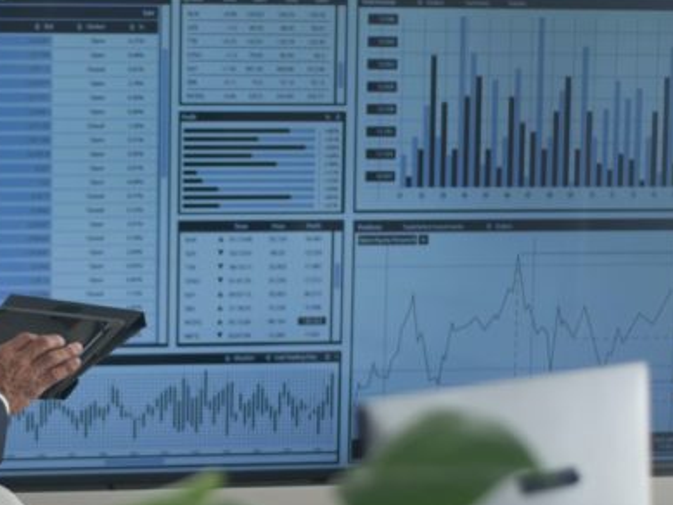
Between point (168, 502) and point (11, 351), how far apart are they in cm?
185

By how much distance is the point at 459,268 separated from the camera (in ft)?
11.8

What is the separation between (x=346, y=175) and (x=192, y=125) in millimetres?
290

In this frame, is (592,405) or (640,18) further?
(640,18)

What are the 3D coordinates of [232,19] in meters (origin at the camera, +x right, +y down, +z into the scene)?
(-0.18, -0.41, 3.50)

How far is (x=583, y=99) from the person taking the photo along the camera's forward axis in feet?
12.0

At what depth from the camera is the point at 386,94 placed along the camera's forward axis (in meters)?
3.57

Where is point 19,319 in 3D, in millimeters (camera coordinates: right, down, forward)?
(-469, 98, 2896)

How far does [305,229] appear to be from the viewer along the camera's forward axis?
353 centimetres

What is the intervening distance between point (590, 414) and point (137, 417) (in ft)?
6.79

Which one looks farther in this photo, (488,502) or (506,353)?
(506,353)

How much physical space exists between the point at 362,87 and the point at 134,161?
0.43 m

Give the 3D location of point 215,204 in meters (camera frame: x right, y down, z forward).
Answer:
(-0.22, -0.08, 3.50)

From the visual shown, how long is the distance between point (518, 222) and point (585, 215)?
0.42 feet

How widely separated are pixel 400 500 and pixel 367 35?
267 cm

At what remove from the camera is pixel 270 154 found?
11.5ft

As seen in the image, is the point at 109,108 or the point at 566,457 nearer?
the point at 566,457

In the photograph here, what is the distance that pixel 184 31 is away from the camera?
11.4 feet

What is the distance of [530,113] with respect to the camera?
11.9 feet

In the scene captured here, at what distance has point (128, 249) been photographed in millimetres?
3491

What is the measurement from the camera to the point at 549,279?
143 inches
